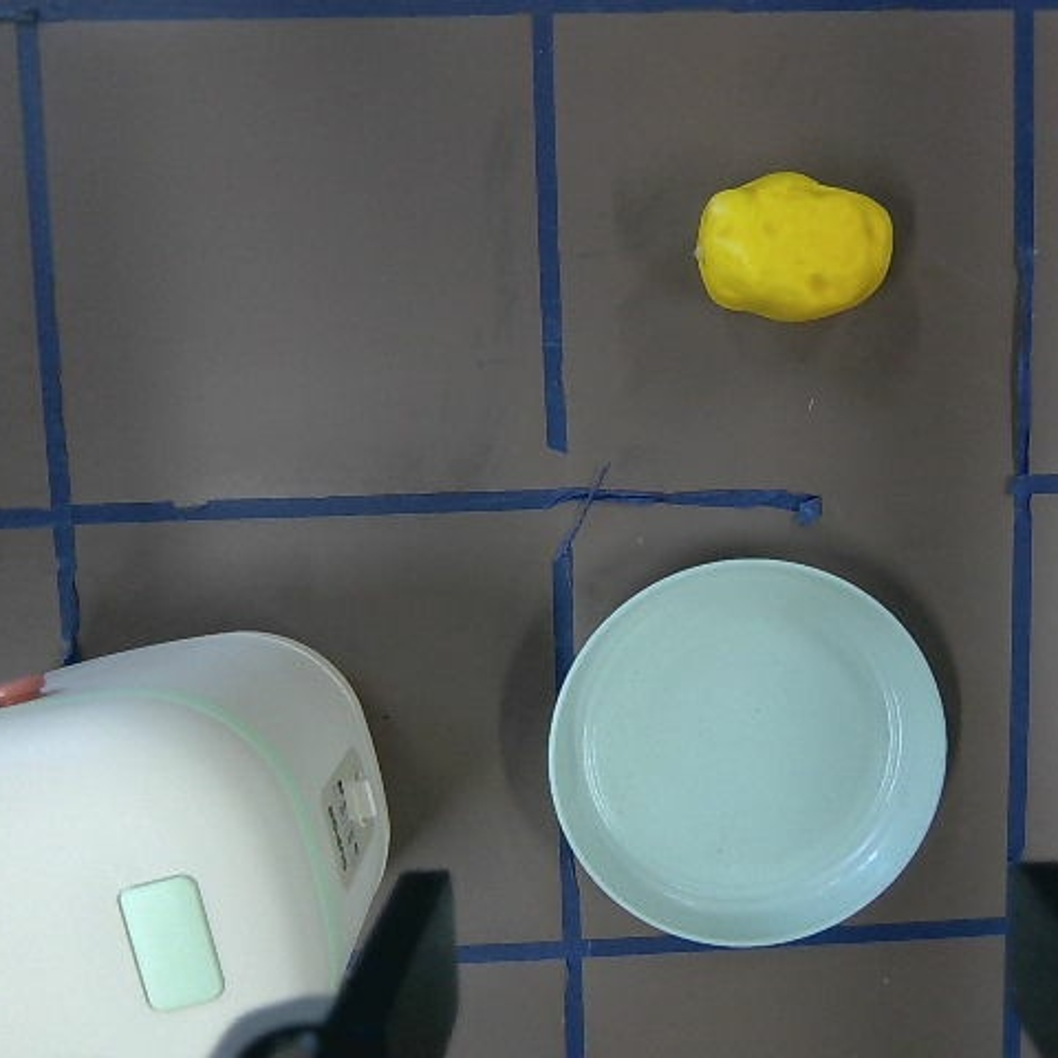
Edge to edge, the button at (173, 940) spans 2.7 cm.
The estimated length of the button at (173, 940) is 4.5 cm.
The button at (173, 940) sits 33.9 cm from the camera.
